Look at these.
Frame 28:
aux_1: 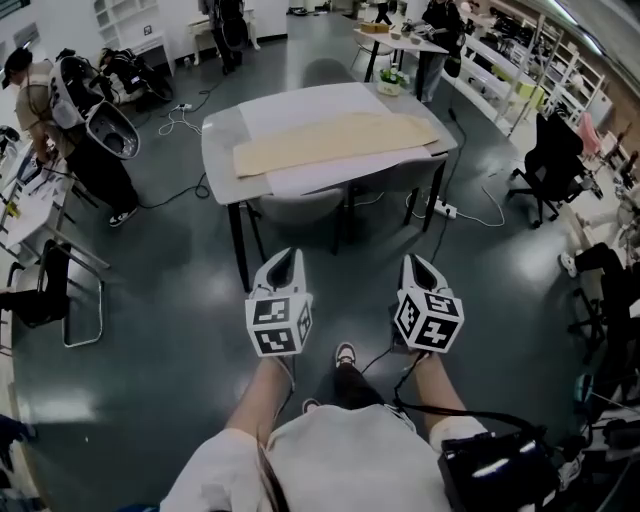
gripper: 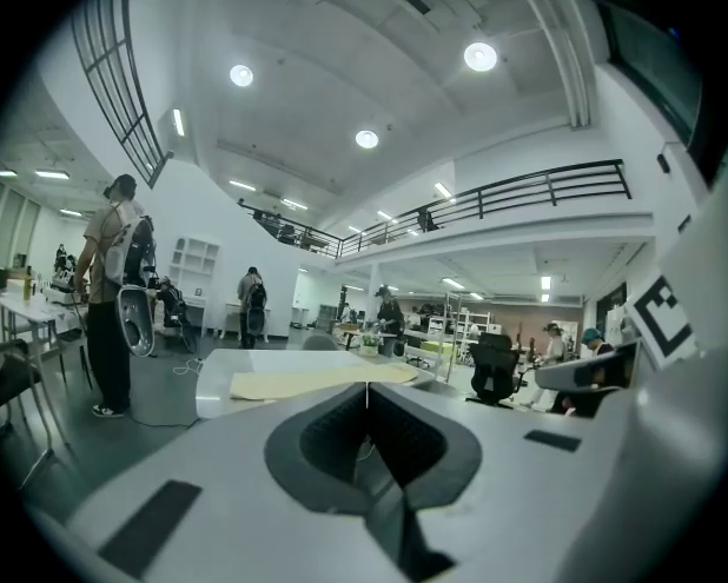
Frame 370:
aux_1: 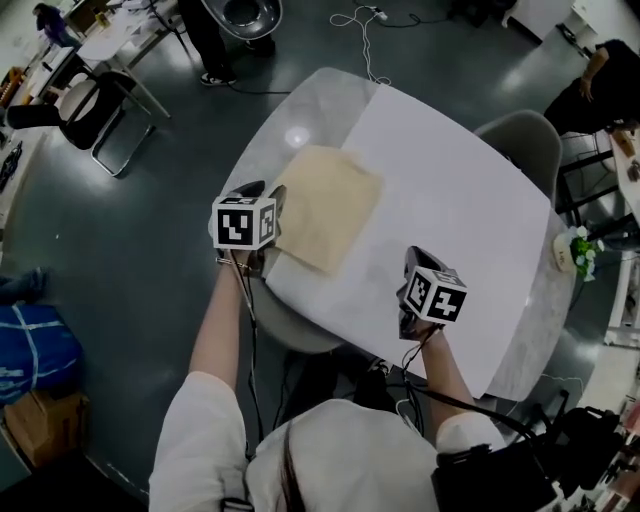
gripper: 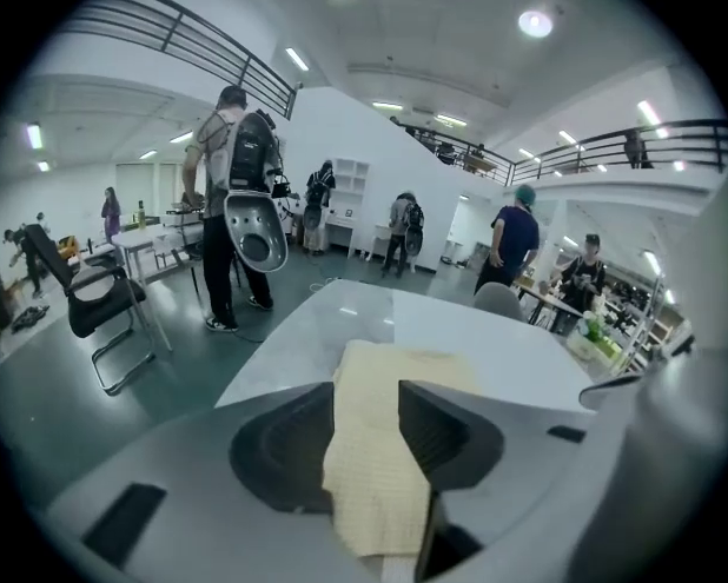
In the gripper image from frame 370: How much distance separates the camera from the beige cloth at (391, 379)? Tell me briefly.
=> That's 0.25 meters.
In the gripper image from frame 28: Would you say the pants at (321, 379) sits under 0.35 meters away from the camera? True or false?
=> False
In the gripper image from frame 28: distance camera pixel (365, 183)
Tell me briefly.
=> It's about 5.98 meters away.
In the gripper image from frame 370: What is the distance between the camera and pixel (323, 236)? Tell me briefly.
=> It's about 3.32 meters away.
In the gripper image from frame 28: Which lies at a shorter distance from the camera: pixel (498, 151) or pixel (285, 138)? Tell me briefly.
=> The closer one is pixel (498, 151).
